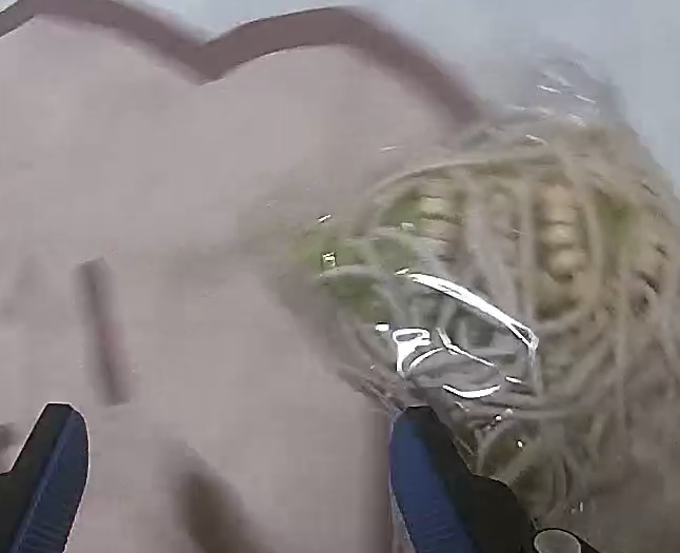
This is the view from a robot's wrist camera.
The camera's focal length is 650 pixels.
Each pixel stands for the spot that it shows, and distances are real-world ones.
Give me the direct distance from the spot at pixel x=23, y=6 to the spot at pixel x=202, y=129.
=> 9.3 cm
Say the depth of the spot at pixel x=328, y=46.
=> 15.9 cm
Work out how much farther the spot at pixel x=23, y=6 lies from the camera than the spot at pixel x=202, y=129 does.
=> 2.6 cm
distance camera the spot at pixel x=33, y=182
=> 17.8 cm
From this vantage point, how far off is the spot at pixel x=520, y=136?
=> 13.5 cm
How far back from the lens is the spot at pixel x=516, y=350?
=> 12.1 cm
